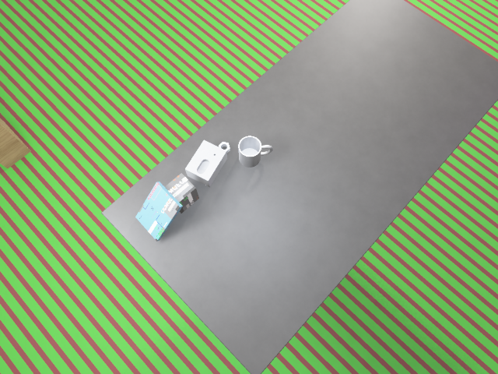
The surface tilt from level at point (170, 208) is 42°.
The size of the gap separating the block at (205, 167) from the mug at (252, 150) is 1.4 inches.
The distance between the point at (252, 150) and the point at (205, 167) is 6.5 inches.
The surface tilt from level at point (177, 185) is 0°.
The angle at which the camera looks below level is 69°.
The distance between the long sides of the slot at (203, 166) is 1.0 inches.
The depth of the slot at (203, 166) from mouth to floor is 0.6 inches.
